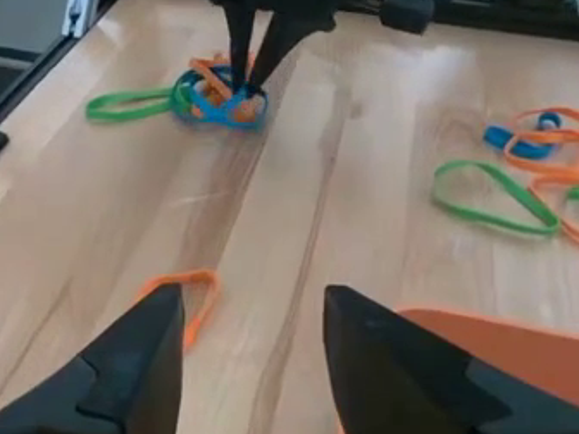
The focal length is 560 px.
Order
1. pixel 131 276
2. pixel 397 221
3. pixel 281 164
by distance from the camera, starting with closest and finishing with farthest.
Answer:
pixel 131 276 → pixel 397 221 → pixel 281 164

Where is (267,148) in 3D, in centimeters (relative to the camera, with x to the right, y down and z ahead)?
(-1.5, -4.5, 37.2)

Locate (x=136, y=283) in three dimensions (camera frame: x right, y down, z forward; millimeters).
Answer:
(-80, 35, 285)

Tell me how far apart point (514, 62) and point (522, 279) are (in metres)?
0.227

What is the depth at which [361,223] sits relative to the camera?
1.089 ft

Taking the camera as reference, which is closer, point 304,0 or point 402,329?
point 402,329

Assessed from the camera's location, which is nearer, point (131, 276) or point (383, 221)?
point (131, 276)

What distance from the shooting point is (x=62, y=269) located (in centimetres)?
28.6

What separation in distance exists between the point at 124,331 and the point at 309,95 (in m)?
0.356

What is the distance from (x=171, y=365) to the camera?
88mm

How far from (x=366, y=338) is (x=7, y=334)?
226 mm

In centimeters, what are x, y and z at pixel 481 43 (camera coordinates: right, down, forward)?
(15.6, -14.3, 49.1)

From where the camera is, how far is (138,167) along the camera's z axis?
0.348 m

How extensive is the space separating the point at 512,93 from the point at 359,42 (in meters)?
0.125

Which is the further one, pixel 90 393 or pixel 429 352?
pixel 429 352

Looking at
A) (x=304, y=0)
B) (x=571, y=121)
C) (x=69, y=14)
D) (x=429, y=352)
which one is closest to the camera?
(x=429, y=352)

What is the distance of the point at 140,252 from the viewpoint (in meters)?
0.300

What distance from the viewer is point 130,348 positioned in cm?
7.5

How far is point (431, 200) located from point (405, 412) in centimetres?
28.5

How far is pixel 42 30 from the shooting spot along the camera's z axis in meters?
1.997

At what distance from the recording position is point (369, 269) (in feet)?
1.008

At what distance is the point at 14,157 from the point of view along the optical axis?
34.4 cm

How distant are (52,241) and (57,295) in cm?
3.8
